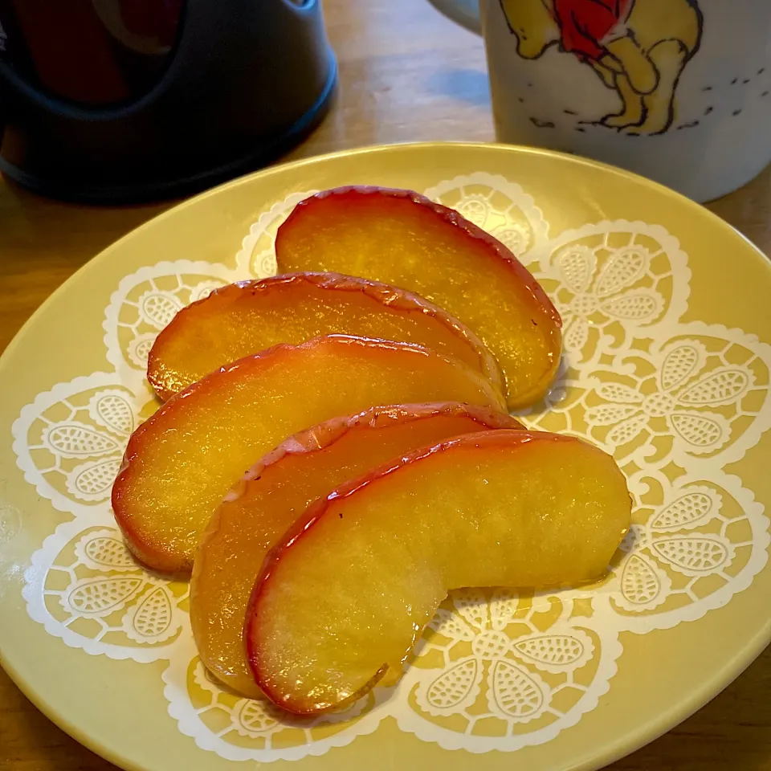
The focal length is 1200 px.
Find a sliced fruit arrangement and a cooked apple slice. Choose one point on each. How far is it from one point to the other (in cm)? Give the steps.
Sliced fruit arrangement: pixel (361, 472), depth ≈ 22.1 cm
Cooked apple slice: pixel (257, 425), depth ≈ 23.6 cm
Difference in the image plane ≈ 2.2 cm
Depth difference = 23.6 - 22.1 = 1.5 cm
Total distance = √(difference in the image plane² + depth difference²) = √(2.2² + 1.5²) = 2.7 cm
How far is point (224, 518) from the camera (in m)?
0.218
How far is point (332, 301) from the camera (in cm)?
25.4
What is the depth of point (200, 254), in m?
0.291
